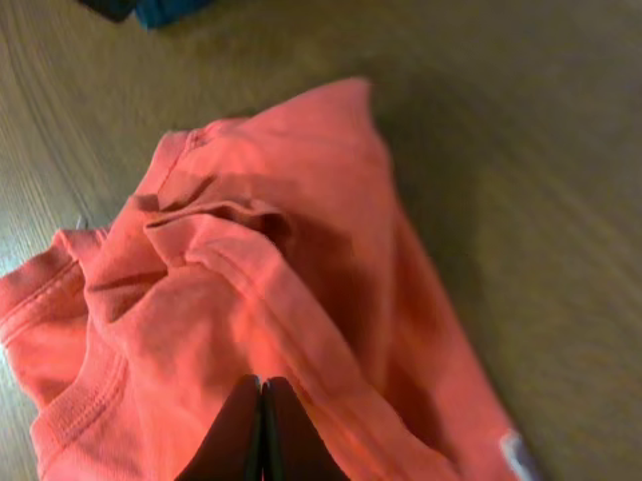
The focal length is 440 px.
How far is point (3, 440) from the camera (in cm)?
19.6
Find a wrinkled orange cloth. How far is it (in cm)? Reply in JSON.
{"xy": [254, 273], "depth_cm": 12.8}
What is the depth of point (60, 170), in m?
0.239
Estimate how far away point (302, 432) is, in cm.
6.7
